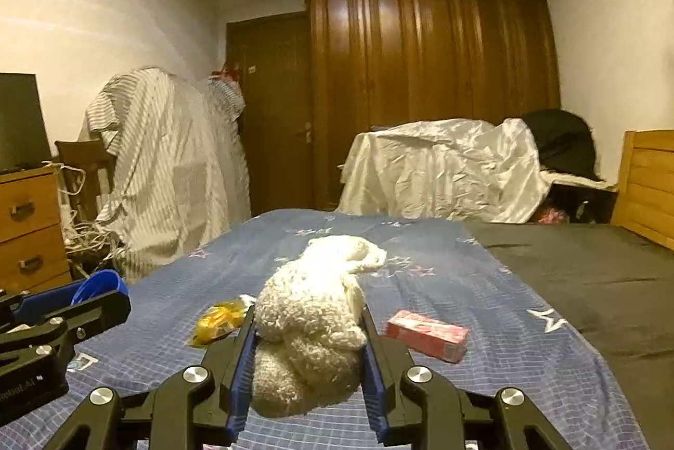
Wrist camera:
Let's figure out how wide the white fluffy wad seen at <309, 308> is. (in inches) About 1.4 in.
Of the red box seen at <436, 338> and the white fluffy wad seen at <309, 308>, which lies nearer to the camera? The white fluffy wad is closer to the camera.
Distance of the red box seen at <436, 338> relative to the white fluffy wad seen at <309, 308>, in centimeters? They're about 40.4 cm apart.
